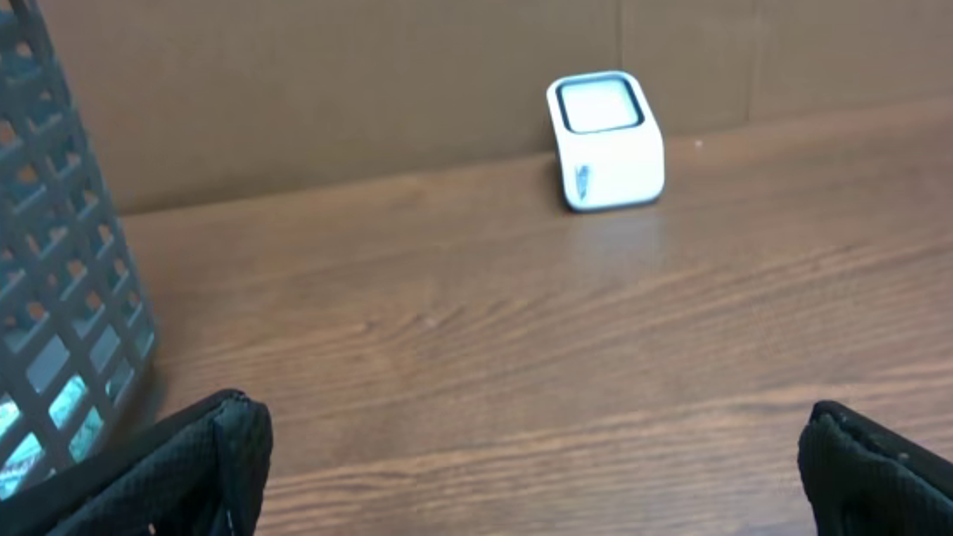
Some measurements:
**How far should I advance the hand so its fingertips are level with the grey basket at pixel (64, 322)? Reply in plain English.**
The fingertips would come level with the grey basket at pixel (64, 322) after a forward move of 0.142 m.

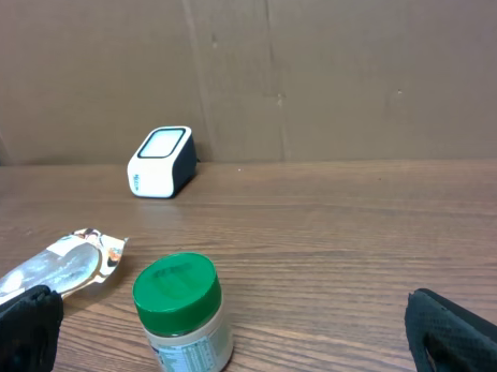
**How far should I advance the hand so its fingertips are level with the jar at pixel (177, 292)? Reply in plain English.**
The fingertips would come level with the jar at pixel (177, 292) after a forward move of 0.125 m.

